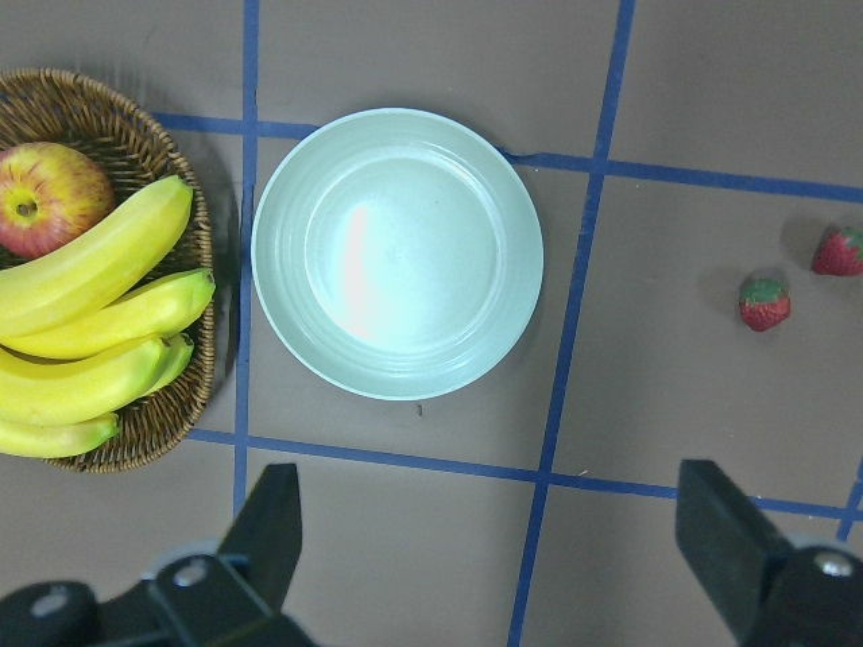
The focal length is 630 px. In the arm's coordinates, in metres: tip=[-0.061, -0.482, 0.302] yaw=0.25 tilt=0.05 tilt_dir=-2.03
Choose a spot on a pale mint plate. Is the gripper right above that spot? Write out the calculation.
Pale mint plate: pixel (397, 239)
Spot straight below the gripper: (480, 276)
Gap right in the picture ~ -0.058 m
Gap up in the picture ~ 0.026 m
Picture right, in the arm's axes = (cos(yaw), sin(yaw)) = (cos(0.25), sin(0.25)) = (0.969, 0.247)
Picture up, in the arm's axes = (-sin(yaw), cos(yaw)) = (-0.247, 0.969)
Move = gap right * picture right + gap up * picture up = -0.058 * (0.969, 0.247) + 0.026 * (-0.247, 0.969) = (-0.063, 0.011) m
Target = tip + move = (-0.061, -0.482) + (-0.063, 0.011) = (-0.124, -0.471) m
Distance to move = sqrt((-0.063)**2 + 0.011**2) = 0.064 m
Lined up (within 0.02 m)? 0.064 >= 0.02, so no
